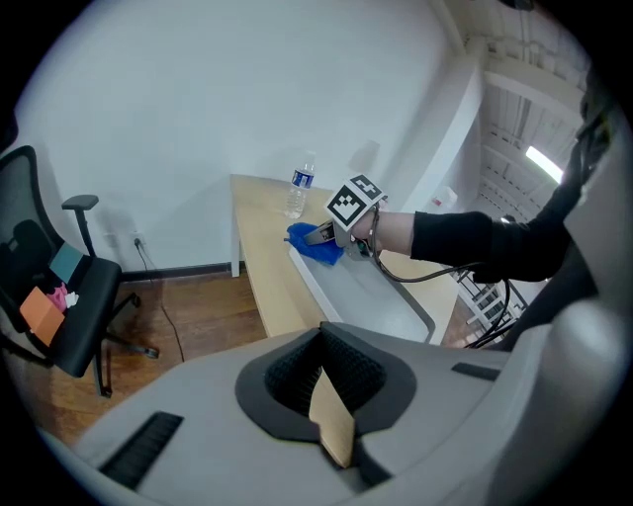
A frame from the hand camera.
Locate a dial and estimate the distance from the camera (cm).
Not in this picture.

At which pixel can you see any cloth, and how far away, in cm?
(316, 249), 35 cm

